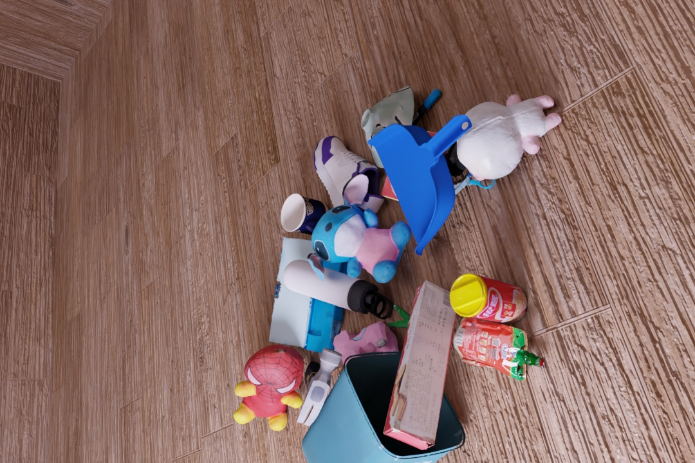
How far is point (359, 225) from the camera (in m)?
1.099
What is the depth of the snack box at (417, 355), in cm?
96.9
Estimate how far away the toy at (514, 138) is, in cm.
99.3
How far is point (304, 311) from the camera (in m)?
1.276
